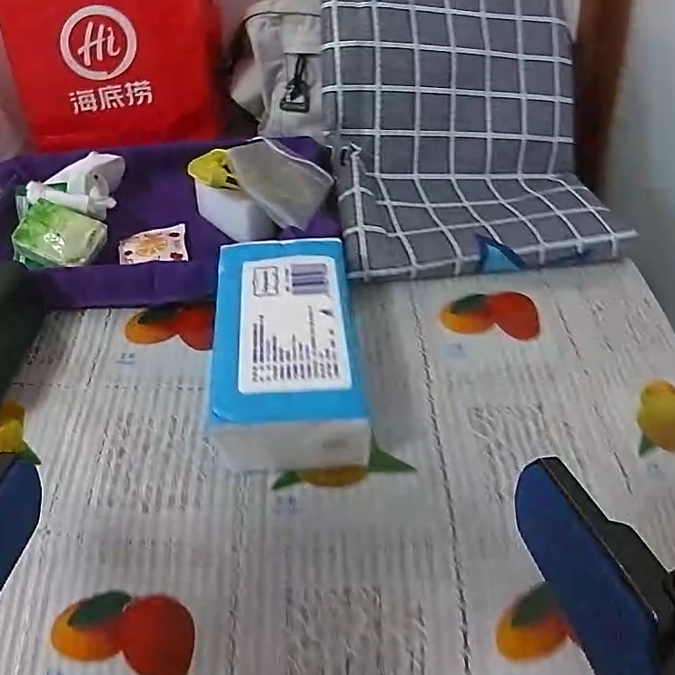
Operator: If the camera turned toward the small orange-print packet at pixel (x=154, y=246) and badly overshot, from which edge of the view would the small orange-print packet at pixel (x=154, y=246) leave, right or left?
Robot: right
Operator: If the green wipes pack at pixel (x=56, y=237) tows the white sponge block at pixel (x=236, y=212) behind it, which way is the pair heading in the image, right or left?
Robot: left
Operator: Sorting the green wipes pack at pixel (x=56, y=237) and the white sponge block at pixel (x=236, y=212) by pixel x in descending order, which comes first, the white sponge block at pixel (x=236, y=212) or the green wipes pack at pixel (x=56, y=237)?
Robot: the white sponge block
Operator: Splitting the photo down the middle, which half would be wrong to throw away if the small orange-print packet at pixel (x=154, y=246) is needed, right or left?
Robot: left
